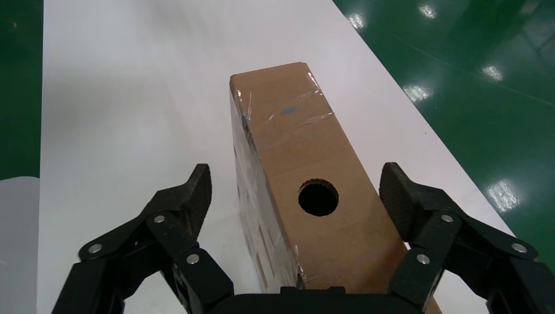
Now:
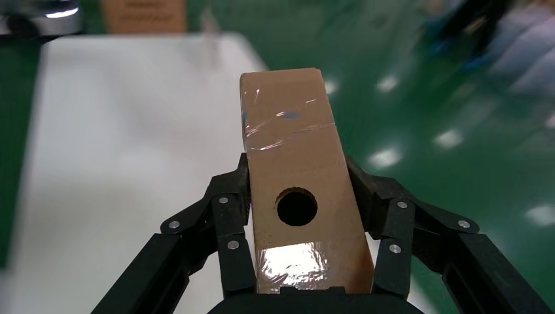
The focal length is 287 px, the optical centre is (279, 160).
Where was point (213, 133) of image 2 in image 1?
[251, 22]
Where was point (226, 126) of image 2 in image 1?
[266, 14]
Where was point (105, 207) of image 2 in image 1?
[138, 99]
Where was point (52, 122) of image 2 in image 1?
[73, 13]
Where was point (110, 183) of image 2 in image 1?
[141, 75]
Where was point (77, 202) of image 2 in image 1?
[109, 94]
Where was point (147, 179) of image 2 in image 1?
[181, 71]
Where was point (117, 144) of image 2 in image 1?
[145, 36]
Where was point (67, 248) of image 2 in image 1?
[104, 140]
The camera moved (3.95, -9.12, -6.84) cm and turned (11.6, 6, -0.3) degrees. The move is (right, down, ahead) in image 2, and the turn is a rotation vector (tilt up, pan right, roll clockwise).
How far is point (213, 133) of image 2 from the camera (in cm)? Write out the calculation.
Same point in image 1: (251, 22)
Lens distortion: small
Corrected for the turn = (251, 22) rotated by (-11.6, -6, 0.3) degrees = (224, 86)
Disparity in y = 86 - 133 = -47 px
Pixels from centre = 86 - 160 = -74 px
Depth = (focal length × move down - pixels from centre × move ahead) / disparity = (287 × (-9.12) - (-74) × (-6.84)) / (-47) = (-2617.44 - 506.16) / (-47) = -3123.6 / (-47) = 66.5 cm
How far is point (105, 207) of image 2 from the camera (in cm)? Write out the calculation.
Same point in image 1: (138, 99)
Lens distortion: small
Corrected for the turn = (138, 99) rotated by (-11.6, -6, 0.3) degrees = (103, 155)
Disparity in y = 155 - 207 = -52 px
Pixels from centre = 155 - 160 = -5 px
Depth = (focal length × move down - pixels from centre × move ahead) / disparity = (287 × (-9.12) - (-5) × (-6.84)) / (-52) = (-2617.44 - 34.2) / (-52) = -2651.64 / (-52) = 51.0 cm
